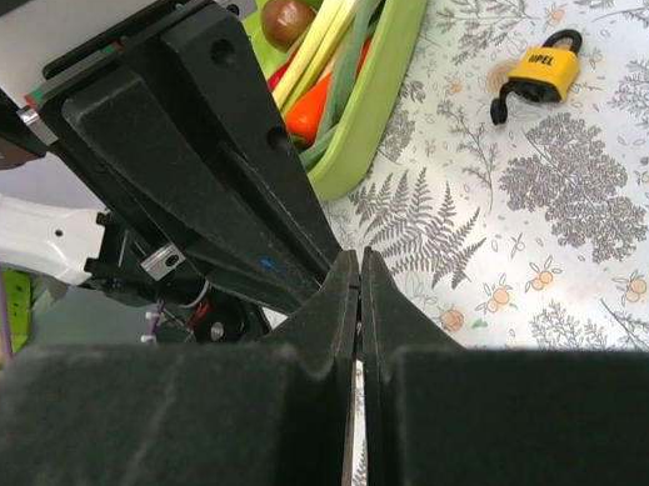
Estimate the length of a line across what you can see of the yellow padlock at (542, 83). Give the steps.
Physical size: about 4.8 cm
Edges: (518, 64), (563, 99)
Size in the image = sqrt((563 - 518)^2 + (99 - 64)^2) = 57 px
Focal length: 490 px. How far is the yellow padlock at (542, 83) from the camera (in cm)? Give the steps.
Distance from the camera = focal length * physical size / size in the image = 490 * 4.8 / 57 = 41.3 cm
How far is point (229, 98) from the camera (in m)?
0.150
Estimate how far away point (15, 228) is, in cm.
41.9
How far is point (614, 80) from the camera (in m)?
0.385
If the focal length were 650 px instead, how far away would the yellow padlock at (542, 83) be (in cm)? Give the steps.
Distance from the camera = focal length * physical size / size in the image = 650 * 4.8 / 57 = 54.7 cm
